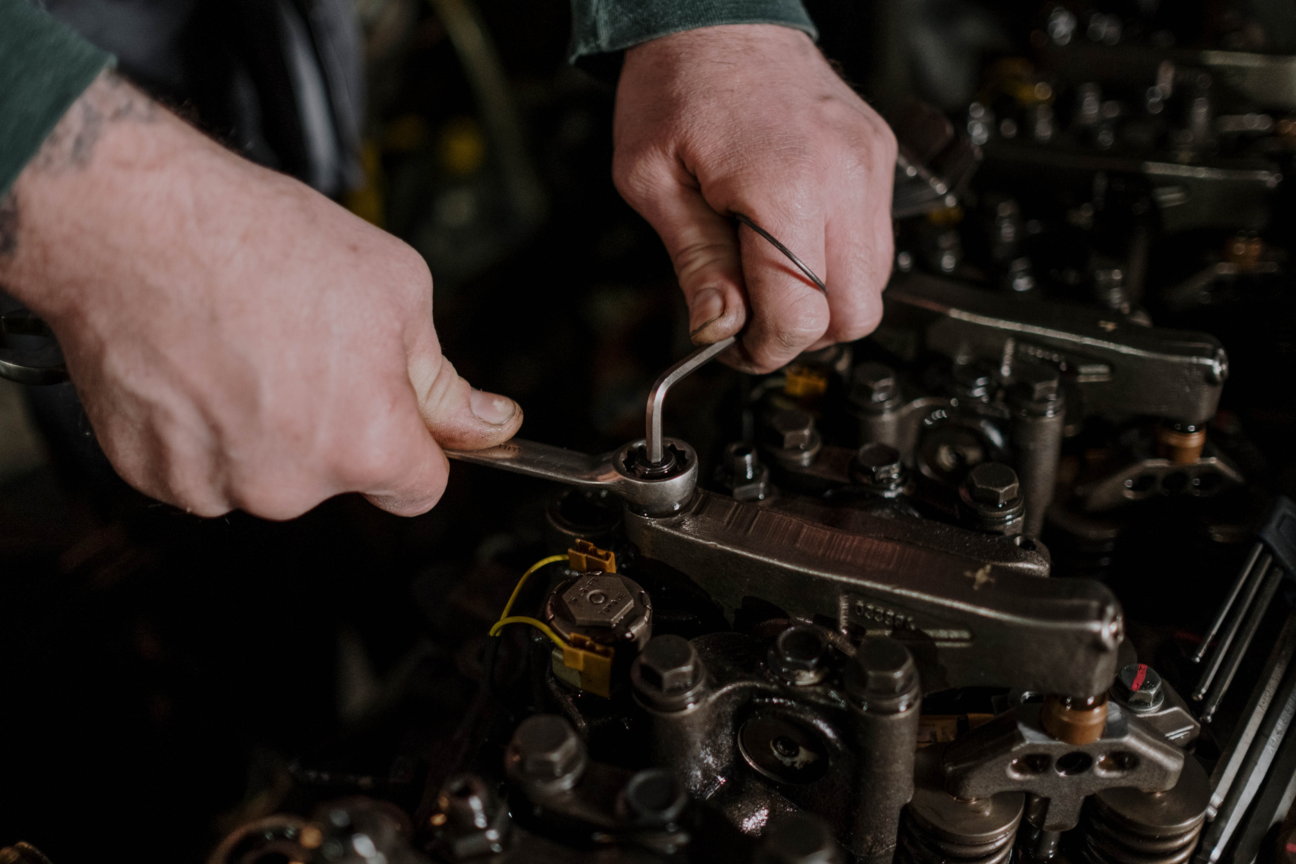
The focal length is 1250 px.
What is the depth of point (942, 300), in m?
0.570
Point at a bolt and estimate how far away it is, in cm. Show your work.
Location: (548, 749)
Opposite edges: (518, 724), (579, 773)
Size in the image = √((579 − 518)² + (773 − 724)²) = 78 px
Real size ≈ 2.3 cm
Depth = focal length × real size / size in the image = 1250 × 2.3 / 78 = 36.9 cm
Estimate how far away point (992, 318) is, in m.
0.554
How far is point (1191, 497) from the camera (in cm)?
54.7
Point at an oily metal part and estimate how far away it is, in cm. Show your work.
Location: (902, 588)
Opposite edges: (626, 518), (1116, 646)
Size in the image = √((1116 − 626)² + (646 − 518)²) = 506 px
Real size ≈ 16.5 cm
Depth = focal length × real size / size in the image = 1250 × 16.5 / 506 = 40.8 cm
